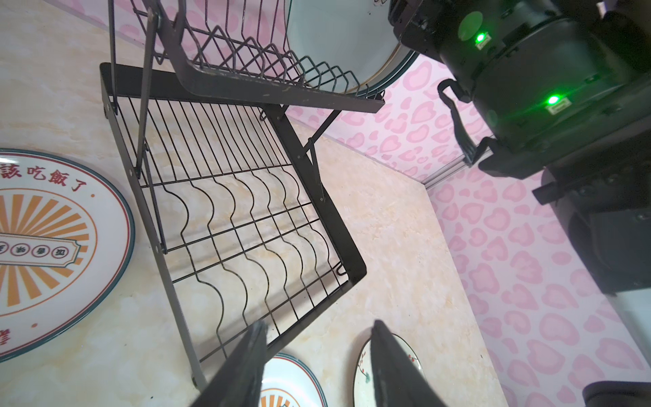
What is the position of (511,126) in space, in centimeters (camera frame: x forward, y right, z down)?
(13.1, 11.2, -4.2)

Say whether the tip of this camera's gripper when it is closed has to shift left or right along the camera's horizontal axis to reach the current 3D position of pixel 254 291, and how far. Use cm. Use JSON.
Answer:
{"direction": "left", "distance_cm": 9.5}

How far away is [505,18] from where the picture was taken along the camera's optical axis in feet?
0.439

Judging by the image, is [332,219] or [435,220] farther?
[435,220]

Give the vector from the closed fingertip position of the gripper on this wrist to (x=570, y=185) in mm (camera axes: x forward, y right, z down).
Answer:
(37, 147, -60)

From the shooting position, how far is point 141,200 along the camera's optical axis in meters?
0.269

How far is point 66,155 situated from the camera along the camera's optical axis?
0.290m

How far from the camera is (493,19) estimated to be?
0.138 meters

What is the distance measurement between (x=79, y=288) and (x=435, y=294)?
701 millimetres

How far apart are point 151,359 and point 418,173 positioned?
3.039 ft

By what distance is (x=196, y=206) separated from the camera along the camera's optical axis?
0.343 meters

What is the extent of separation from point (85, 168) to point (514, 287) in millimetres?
989

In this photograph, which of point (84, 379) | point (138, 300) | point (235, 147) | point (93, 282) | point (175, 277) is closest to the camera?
point (84, 379)

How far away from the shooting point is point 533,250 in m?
0.655

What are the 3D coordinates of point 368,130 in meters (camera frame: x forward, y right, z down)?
(0.705, 0.154, -0.210)

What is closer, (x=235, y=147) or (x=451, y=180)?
(x=235, y=147)

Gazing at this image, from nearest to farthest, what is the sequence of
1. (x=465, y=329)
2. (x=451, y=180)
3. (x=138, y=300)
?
(x=138, y=300) < (x=465, y=329) < (x=451, y=180)

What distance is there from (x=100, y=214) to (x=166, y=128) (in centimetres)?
16.3

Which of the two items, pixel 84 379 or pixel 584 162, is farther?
pixel 84 379

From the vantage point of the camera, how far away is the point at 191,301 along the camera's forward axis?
0.293 metres

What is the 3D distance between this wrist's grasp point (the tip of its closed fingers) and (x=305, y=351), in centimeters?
30.2

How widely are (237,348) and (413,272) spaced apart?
0.612 metres

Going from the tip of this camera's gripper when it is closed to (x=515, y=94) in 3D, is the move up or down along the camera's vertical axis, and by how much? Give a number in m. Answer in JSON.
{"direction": "up", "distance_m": 0.107}

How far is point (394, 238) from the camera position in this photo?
62.5cm

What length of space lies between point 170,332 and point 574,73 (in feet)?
1.304

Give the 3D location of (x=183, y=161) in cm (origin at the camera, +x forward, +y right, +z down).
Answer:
(36.4, -21.5, -6.1)

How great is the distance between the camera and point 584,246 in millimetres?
131
